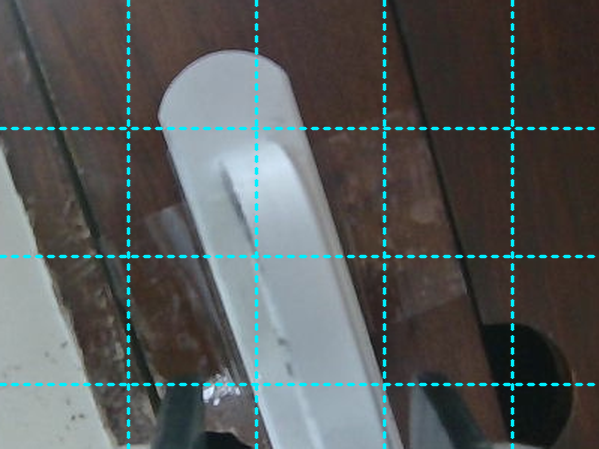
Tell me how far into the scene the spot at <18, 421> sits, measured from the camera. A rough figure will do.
From the viewpoint of this photo, the spot at <18, 421> is 16 cm away.
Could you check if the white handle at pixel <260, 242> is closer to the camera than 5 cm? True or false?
false
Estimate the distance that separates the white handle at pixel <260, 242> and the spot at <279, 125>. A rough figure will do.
The 3D distance between the white handle at pixel <260, 242> and the spot at <279, 125> comes to 4 cm.
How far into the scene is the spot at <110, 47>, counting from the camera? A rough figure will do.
The spot at <110, 47> sits 15 cm from the camera.
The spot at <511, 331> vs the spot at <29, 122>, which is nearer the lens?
Of the two, the spot at <511, 331> and the spot at <29, 122>, the one nearest the camera is the spot at <29, 122>.
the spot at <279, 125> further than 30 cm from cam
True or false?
false
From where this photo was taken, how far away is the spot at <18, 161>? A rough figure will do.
The camera is separated from the spot at <18, 161> by 15 cm.
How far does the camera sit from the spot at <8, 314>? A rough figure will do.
Looking through the camera, the spot at <8, 314> is about 16 cm away.
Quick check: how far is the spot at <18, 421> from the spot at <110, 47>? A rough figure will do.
The distance of the spot at <18, 421> from the spot at <110, 47> is about 9 cm.
